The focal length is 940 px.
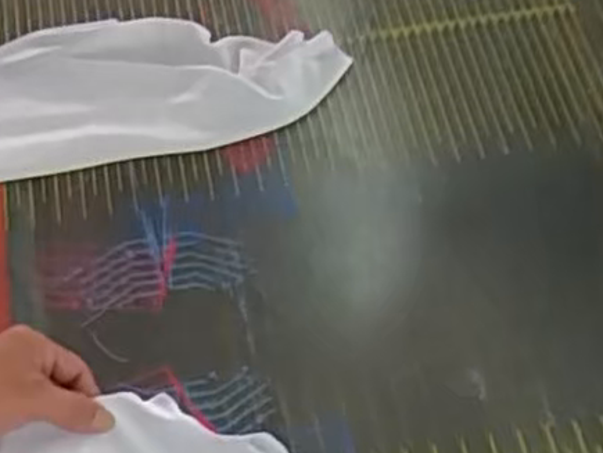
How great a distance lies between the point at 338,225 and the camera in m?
0.725

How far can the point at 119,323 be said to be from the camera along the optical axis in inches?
26.62

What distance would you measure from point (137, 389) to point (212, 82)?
0.263 metres

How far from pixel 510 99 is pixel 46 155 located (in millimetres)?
388

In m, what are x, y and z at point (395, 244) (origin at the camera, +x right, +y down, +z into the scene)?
(0.071, 0.014, 0.721)

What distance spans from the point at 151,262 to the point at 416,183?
0.214 metres

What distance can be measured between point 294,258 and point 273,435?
0.452 ft

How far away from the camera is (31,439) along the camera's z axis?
23.98 inches

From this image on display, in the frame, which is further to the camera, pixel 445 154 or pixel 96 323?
pixel 445 154

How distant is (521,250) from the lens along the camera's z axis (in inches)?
28.61

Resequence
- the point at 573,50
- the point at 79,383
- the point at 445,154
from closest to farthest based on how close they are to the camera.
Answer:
the point at 79,383 → the point at 445,154 → the point at 573,50

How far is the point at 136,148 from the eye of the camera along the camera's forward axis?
29.35 inches

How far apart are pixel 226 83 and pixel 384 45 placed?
0.154 meters

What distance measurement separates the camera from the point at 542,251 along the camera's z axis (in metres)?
0.728

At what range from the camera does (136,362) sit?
0.662 metres

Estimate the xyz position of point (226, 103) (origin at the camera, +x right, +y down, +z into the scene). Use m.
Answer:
(-0.061, -0.100, 0.760)

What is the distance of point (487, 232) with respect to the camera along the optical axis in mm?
729

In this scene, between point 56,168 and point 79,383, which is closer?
point 79,383

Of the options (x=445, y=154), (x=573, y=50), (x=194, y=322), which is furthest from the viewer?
(x=573, y=50)

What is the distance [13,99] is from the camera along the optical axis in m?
0.754

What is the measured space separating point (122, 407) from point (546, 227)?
34.7cm

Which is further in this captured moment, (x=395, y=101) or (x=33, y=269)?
(x=395, y=101)

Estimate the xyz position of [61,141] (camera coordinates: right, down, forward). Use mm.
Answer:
(-191, -67, 741)
